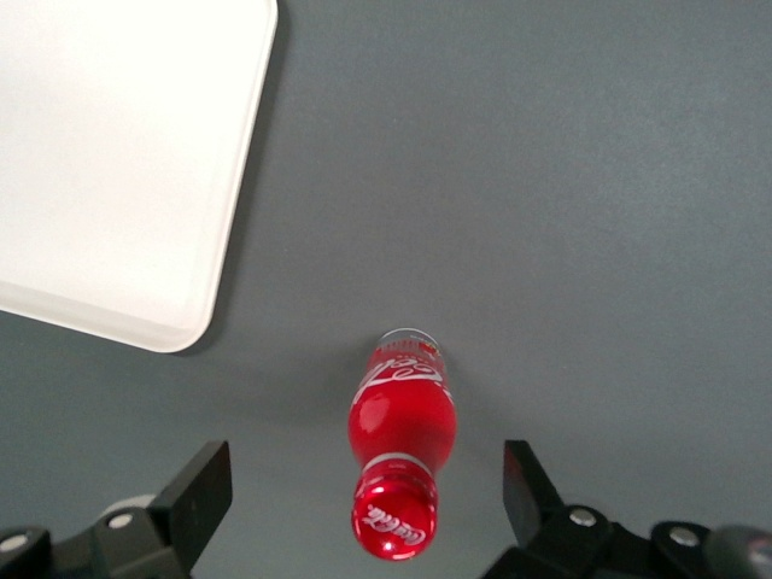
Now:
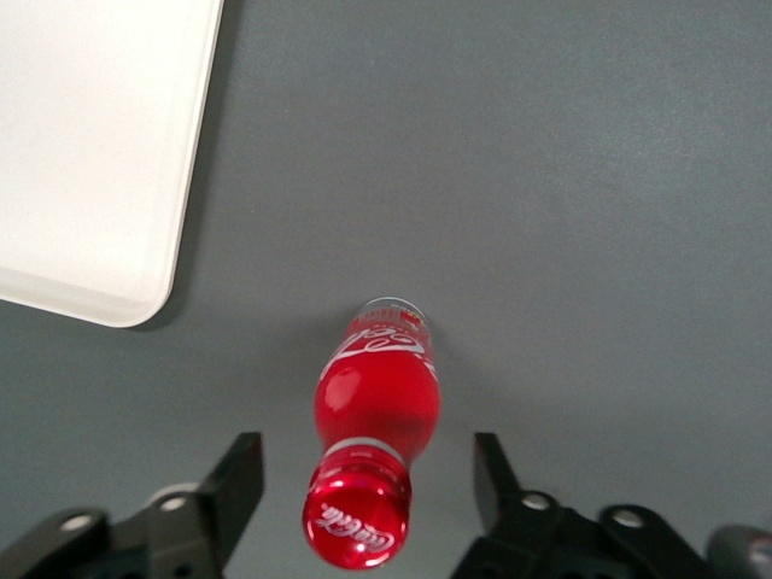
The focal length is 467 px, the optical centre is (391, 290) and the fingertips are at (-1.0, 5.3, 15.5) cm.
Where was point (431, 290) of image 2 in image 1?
[445, 322]
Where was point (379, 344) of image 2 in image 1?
[404, 373]
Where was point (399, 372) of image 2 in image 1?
[423, 398]
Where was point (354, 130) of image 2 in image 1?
[377, 180]
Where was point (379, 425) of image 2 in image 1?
[409, 442]
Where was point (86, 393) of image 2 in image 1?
[130, 411]
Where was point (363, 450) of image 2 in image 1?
[399, 463]
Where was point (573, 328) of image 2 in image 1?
[574, 358]
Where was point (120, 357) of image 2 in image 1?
[163, 378]
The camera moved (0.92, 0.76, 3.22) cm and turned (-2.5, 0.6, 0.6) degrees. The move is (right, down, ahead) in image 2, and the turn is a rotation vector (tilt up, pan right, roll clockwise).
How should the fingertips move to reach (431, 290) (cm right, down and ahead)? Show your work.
In image 1: (445, 322)
Lens distortion: small
With the camera's turn undone = (445, 322) rotated by (2.5, -0.6, -0.6) degrees = (440, 301)
Disparity in y = 301 - 290 = 11 px
Pixels from centre = 301 - 290 = 11 px
Depth = (focal length · move down - pixels from centre · move ahead) / disparity = (467 · 0.76 - 11 · 3.22) / 11 = (354.92 - 35.42) / 11 = 319.5 / 11 = 29.0 cm
Right of the camera = (x - centre x) · depth / focal length = (431 - 391) · 29.0 / 467 = 2.5 cm
Down from the camera = (y - centre y) · depth / focal length = (290 - 290) · 29.0 / 467 = 0.0 cm
From the fingertips = (right, down, depth) - fingertips = (2.5, 0.0, 29.0) - (-1.0, 5.3, 15.5) = (3.5, -5.3, 13.5) cm
Between the fingers? no
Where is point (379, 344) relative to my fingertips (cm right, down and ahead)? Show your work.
In image 1: (404, 373)
Lens distortion: small
With the camera's turn undone = (404, 373) rotated by (2.5, -0.6, -0.6) degrees = (400, 352)
Disparity in x = 400 - 379 = 21 px
Pixels from centre = 400 - 391 = 9 px
Depth = (focal length · move right - pixels from centre · move ahead) / disparity = (467 · 0.92 - 9 · 3.22) / 21 = (429.64 - 28.98) / 21 = 400.66 / 21 = 19.1 cm
Right of the camera = (x - centre x) · depth / focal length = (379 - 391) · 19.1 / 467 = -0.5 cm
Down from the camera = (y - centre y) · depth / focal length = (344 - 290) · 19.1 / 467 = 2.2 cm
From the fingertips = (right, down, depth) - fingertips = (-0.5, 2.2, 19.1) - (-1.0, 5.3, 15.5) = (0.5, -3.1, 3.6) cm
Between the fingers? no
